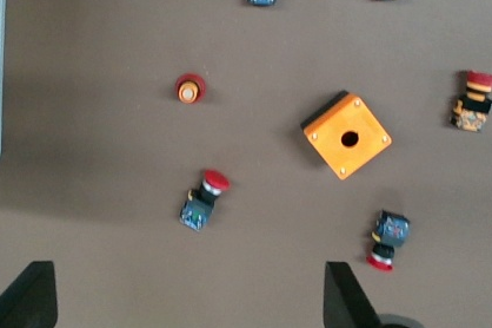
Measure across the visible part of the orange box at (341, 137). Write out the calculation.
True size: about 7.7 cm
Endpoints: (321, 154), (371, 113)
Size in the image = sqrt((371 - 321)^2 + (154 - 113)^2) = 65 px
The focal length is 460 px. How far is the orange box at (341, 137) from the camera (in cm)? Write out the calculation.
Depth = focal length * true size / size in the image = 460 * 7.7 / 65 = 54.5 cm
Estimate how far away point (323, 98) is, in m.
0.602
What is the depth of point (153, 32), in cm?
58.3
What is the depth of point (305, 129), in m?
0.568
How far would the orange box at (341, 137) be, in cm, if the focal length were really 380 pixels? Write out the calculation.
Depth = focal length * true size / size in the image = 380 * 7.7 / 65 = 45.0 cm
